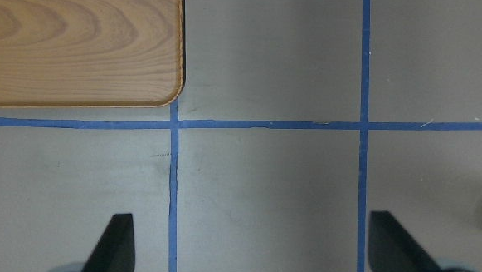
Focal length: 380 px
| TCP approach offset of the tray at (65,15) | 34.1 centimetres |
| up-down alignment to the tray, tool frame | up 10.8 centimetres |
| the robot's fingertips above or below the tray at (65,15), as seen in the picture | below |
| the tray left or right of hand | left |
